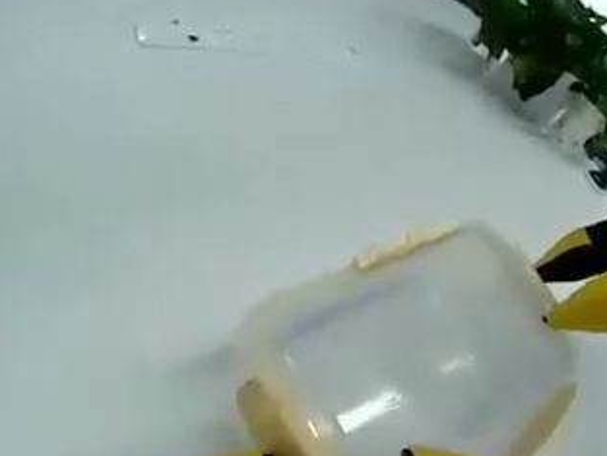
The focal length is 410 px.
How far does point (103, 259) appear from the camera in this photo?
19.5 cm

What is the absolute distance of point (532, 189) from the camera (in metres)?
0.44

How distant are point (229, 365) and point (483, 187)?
307 millimetres

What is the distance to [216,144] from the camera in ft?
0.90

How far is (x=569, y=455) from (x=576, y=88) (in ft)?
1.90

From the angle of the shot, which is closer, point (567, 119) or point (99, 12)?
point (99, 12)

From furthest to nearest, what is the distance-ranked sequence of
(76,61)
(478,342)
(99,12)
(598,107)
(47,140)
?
(598,107)
(99,12)
(76,61)
(47,140)
(478,342)

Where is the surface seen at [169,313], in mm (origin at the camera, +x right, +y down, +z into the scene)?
(-67, 41, 192)

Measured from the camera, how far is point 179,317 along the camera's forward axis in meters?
0.19

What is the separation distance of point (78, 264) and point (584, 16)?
70.8 cm

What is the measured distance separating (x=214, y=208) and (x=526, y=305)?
7.43 inches

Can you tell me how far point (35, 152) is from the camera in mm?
215

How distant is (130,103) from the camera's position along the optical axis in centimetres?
26.7

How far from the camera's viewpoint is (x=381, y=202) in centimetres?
29.9

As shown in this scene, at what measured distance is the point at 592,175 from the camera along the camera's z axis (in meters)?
0.60

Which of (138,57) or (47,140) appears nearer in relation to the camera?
(47,140)

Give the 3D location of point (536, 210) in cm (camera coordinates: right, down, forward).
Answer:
(25.8, -2.3, 40.7)

